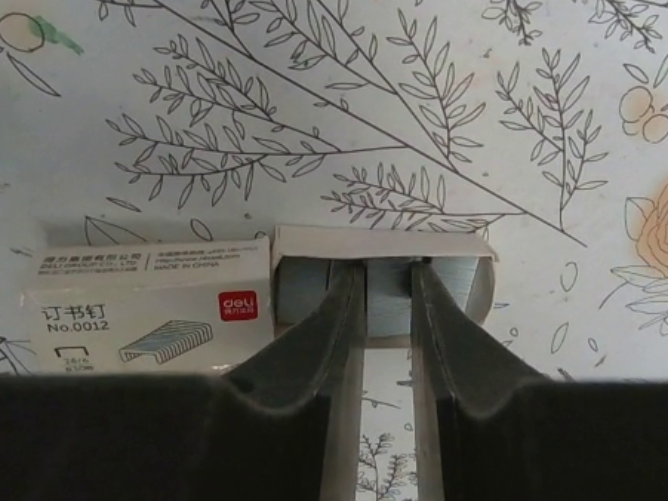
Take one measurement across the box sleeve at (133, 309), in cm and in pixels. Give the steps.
Actual span ≈ 5.4 cm
Edges: (29, 315), (270, 302)
Span in the image = √((270 - 29)² + (315 - 302)²) = 241 px
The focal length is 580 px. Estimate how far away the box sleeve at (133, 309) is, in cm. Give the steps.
Depth = focal length · actual span / span in the image = 580 · 5.4 / 241 = 13.0 cm
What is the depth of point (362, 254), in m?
0.15
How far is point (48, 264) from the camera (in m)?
0.14
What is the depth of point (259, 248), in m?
0.14
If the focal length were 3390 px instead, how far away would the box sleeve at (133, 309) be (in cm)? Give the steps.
Depth = focal length · actual span / span in the image = 3390 · 5.4 / 241 = 76.0 cm
